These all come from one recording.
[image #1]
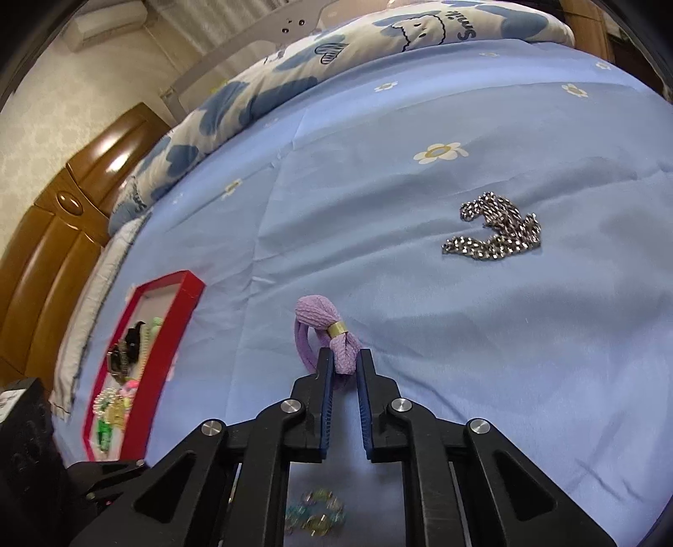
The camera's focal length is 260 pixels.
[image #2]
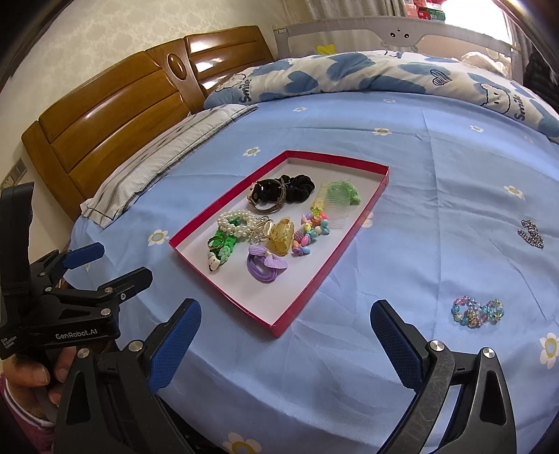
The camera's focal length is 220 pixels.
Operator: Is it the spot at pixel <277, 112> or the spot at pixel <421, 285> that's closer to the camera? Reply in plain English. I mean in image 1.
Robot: I'd say the spot at pixel <421, 285>.
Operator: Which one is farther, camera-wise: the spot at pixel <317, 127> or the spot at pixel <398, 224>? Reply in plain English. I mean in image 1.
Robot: The spot at pixel <317, 127> is further away.
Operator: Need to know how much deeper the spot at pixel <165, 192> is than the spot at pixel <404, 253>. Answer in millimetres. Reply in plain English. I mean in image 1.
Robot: 589 mm farther.
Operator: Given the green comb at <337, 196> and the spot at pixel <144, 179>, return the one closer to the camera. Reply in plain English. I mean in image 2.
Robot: The green comb at <337, 196> is nearer the lens.
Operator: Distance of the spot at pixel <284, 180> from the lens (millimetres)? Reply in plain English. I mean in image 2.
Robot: It's roughly 338 mm from the lens.
